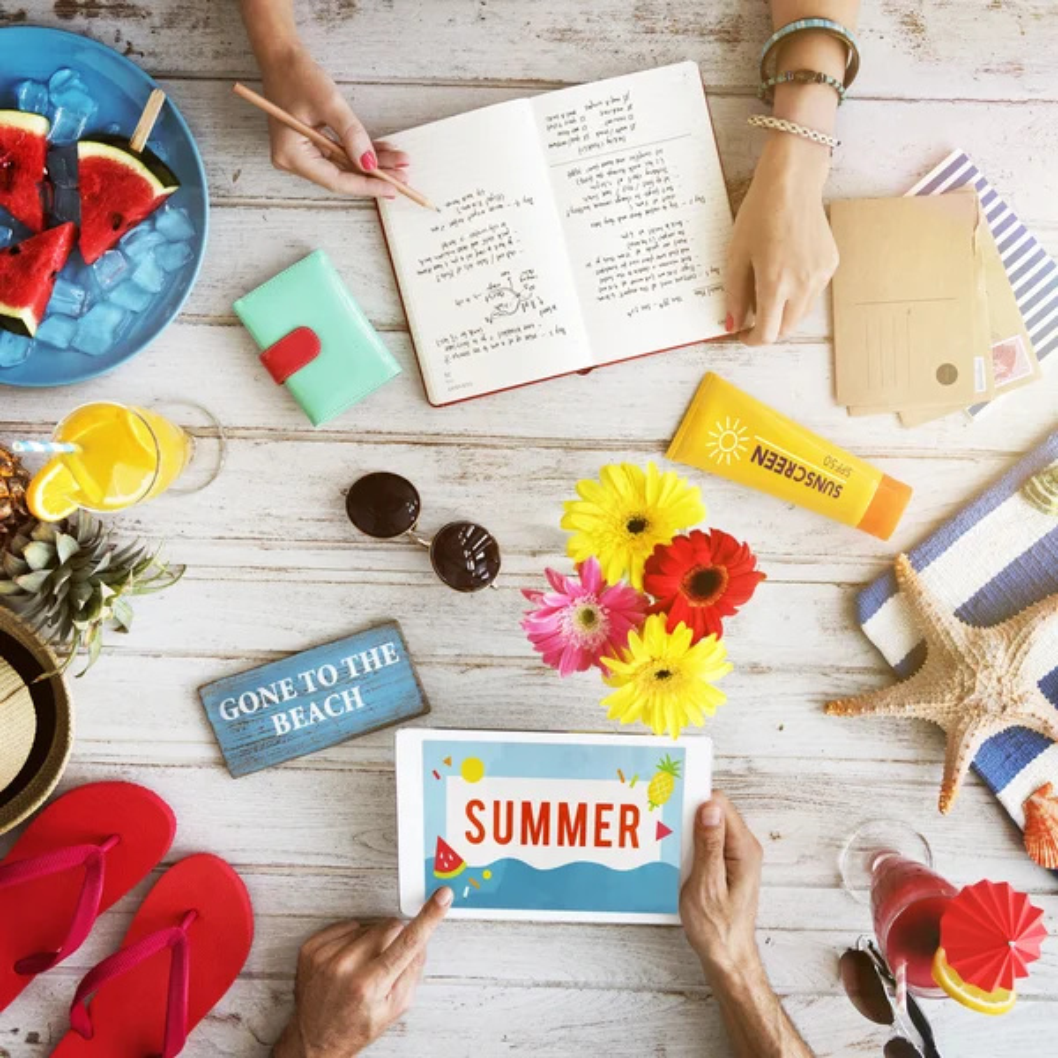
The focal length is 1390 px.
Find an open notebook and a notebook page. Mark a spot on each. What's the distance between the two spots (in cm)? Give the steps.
Open notebook: at (561, 231), depth: about 98.7 cm
Notebook page: at (484, 256), depth: about 98.4 cm
Difference in the image plane: about 5.8 cm
Depth difference = 98.7 - 98.4 = 0.3 cm
Distance = sqrt(difference in the image plane^2 + depth difference^2) = sqrt(5.8^2 + 0.3^2) = 5.8 cm
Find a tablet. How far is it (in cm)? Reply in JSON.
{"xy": [549, 824], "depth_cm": 102.9}
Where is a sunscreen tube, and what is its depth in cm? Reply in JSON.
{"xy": [785, 459], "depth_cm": 99.0}
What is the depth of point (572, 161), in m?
0.98
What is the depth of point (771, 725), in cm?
102.9
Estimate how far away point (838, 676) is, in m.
1.02
